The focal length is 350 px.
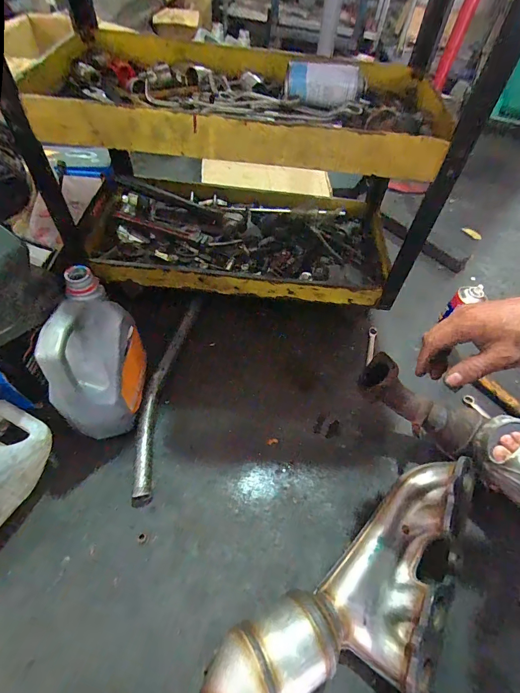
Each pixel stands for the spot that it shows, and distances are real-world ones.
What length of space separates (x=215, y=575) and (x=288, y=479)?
0.633 feet

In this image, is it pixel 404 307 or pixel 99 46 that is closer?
pixel 99 46

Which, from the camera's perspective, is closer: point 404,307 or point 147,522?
point 147,522

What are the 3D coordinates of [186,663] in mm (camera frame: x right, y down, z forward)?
(-100, 429, 476)

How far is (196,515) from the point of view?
599 millimetres

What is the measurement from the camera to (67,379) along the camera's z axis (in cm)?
50.0

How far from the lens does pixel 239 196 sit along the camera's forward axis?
1015mm

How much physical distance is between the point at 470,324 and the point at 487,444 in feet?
1.035

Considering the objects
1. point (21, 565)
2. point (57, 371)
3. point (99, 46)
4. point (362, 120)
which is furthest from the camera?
point (99, 46)

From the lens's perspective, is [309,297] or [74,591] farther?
[309,297]

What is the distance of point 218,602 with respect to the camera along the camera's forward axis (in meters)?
0.529

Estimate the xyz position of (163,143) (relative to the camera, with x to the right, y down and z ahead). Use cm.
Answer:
(-14.9, -31.1, 54.2)

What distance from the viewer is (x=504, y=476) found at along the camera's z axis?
22.60 inches

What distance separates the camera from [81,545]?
55.9 centimetres

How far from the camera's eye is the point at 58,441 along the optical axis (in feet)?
2.098

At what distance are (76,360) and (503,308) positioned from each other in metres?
0.560

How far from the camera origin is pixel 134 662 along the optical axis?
1.549 ft

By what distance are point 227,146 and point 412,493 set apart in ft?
2.081

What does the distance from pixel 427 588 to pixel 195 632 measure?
34.1 cm

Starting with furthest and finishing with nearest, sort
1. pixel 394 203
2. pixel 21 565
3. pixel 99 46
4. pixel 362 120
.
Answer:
1. pixel 394 203
2. pixel 99 46
3. pixel 362 120
4. pixel 21 565

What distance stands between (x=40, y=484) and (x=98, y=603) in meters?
0.218

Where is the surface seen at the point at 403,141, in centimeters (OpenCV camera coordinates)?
(21.7, -30.9, 53.2)

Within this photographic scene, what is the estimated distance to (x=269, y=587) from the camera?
55.0 cm
